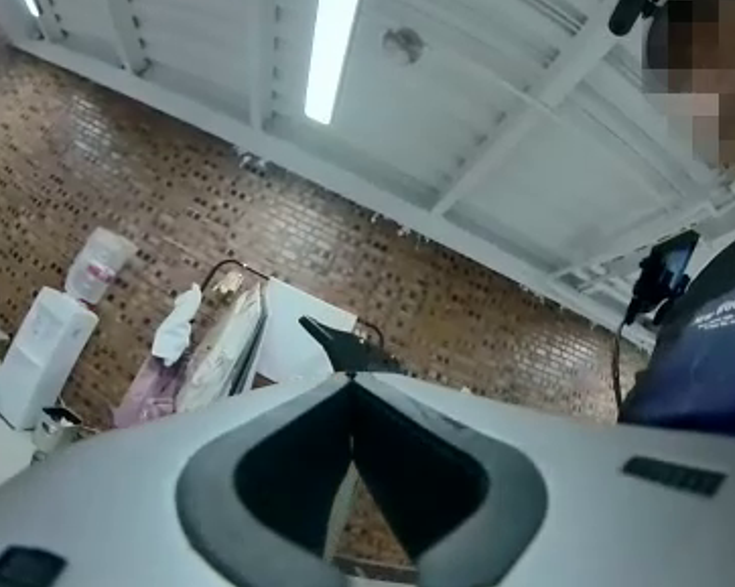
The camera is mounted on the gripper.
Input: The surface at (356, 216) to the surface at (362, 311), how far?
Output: 0.8m.
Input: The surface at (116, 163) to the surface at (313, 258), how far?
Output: 1.8m.
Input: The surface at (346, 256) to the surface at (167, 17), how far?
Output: 2.5m.
